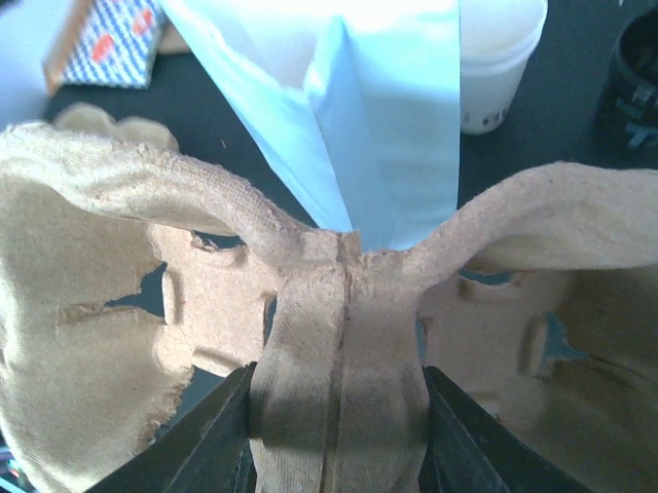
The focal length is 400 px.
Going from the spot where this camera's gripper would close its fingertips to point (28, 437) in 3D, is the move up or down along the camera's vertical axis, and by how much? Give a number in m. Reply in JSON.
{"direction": "down", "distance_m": 0.019}

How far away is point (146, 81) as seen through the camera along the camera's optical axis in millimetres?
595

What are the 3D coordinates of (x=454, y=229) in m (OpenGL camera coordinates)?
(0.023, 0.003, -0.070)

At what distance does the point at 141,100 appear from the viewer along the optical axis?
1.956 ft

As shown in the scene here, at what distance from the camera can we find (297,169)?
0.910 ft

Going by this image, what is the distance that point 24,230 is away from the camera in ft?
0.35

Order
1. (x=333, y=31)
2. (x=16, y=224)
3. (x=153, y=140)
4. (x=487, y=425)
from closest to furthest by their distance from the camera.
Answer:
(x=487, y=425)
(x=16, y=224)
(x=333, y=31)
(x=153, y=140)

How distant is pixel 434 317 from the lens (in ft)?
0.36

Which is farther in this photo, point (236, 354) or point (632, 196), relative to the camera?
point (236, 354)

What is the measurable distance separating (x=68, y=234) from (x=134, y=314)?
0.03m

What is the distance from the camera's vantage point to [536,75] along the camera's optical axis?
42.7 centimetres

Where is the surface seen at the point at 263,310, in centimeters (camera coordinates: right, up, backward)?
(-1.8, -1.8, -11.6)

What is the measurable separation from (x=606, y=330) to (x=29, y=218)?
0.16 m

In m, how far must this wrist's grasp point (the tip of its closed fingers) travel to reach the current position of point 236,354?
0.04

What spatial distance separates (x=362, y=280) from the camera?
73 mm

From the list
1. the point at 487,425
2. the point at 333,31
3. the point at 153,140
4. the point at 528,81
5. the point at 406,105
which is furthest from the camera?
the point at 153,140

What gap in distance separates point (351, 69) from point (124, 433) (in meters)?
0.18

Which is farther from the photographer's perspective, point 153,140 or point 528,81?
point 153,140

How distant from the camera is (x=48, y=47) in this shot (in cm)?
64.4

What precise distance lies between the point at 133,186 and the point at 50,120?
0.72 meters

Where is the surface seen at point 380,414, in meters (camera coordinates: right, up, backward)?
(0.010, -0.031, -0.074)

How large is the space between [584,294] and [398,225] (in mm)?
259

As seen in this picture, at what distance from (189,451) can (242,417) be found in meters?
0.02

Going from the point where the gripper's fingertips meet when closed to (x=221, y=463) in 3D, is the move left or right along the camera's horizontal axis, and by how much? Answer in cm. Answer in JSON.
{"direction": "left", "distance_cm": 2.2}

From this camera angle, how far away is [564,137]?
0.40 m

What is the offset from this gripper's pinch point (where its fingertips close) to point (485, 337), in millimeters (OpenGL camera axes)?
(43, 8, -18)

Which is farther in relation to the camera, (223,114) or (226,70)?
(223,114)
